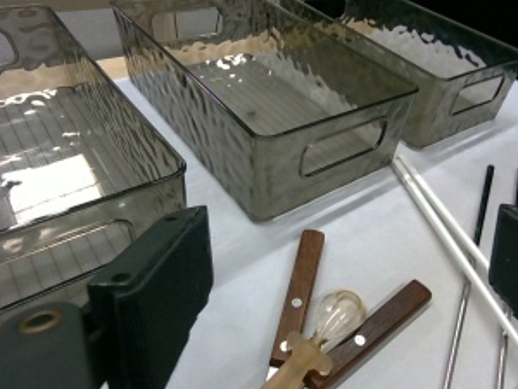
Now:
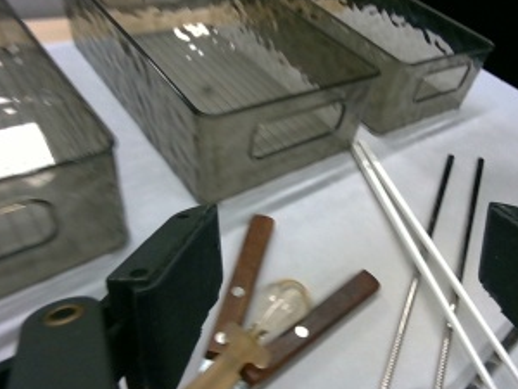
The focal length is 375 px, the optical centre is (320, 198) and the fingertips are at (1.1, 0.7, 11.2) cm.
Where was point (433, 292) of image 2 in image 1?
[485, 300]
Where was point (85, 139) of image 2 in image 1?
[153, 164]
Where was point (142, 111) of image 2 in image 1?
[196, 137]
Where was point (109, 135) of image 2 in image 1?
[179, 159]
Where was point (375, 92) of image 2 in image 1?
[413, 108]
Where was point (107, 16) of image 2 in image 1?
[164, 51]
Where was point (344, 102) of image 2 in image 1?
[385, 119]
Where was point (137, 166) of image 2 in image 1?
[193, 188]
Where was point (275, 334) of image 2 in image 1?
[334, 342]
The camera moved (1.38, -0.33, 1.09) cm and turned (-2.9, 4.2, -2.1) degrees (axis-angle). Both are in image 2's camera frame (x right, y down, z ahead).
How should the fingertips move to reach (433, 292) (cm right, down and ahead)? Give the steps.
In image 1: (485, 300)
Lens distortion: small
Corrected for the turn = (485, 300) rotated by (2.9, -4.2, 2.1) degrees = (448, 283)
Disparity in x = 448 − 433 = 15 px
Pixels from centre = 448 − 320 = 128 px
Depth = (focal length × move right − pixels from centre × move ahead) ÷ disparity = (375 × 1.38 − 128 × 1.09) ÷ 15 = (517.5 − 139.52) ÷ 15 = 377.98 ÷ 15 = 25.2 cm
Right of the camera = (x − centre x) × depth ÷ focal length = (433 − 320) × 25.2 ÷ 375 = 7.6 cm
Down from the camera = (y − centre y) × depth ÷ focal length = (292 − 198) × 25.2 ÷ 375 = 6.3 cm
Offset = (right, down, depth) − fingertips = (7.6, 6.3, 25.2) − (1.1, 0.7, 11.2) = (6.5, 5.6, 14.0) cm
Between the fingers? no
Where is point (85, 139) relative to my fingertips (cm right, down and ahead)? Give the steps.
In image 1: (153, 164)
Lens distortion: small
Corrected for the turn = (153, 164) rotated by (2.9, -4.2, 2.1) degrees = (119, 136)
Disparity in x = 119 − 85 = 34 px
Pixels from centre = 119 − 320 = -201 px
Depth = (focal length × move right − pixels from centre × move ahead) ÷ disparity = (375 × 1.38 − (-201) × 1.09) ÷ 34 = (517.5 − (-219.09)) ÷ 34 = 736.59 ÷ 34 = 21.7 cm
Right of the camera ≈ -13.8 cm
Down from the camera ≈ -3.5 cm
Offset = (right, down, depth) − fingertips = (-13.8, -3.5, 21.7) − (1.1, 0.7, 11.2) = (-14.9, -4.2, 10.5) cm
Between the fingers? no
